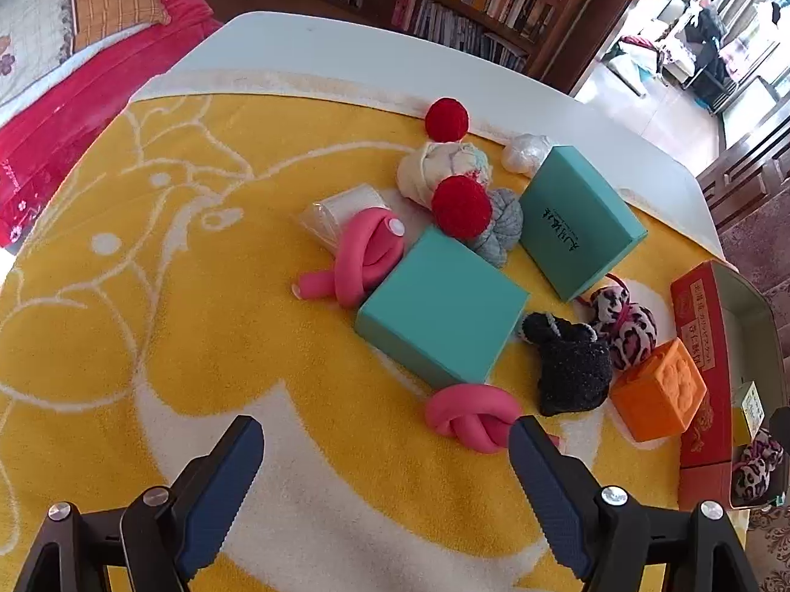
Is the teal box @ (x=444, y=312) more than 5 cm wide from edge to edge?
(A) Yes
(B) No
A

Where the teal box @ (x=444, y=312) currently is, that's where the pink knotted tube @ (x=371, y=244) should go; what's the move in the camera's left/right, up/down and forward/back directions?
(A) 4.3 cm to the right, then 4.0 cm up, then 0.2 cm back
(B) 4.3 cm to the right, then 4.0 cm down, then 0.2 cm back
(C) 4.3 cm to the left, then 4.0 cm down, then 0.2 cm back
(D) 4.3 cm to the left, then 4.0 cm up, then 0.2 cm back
B

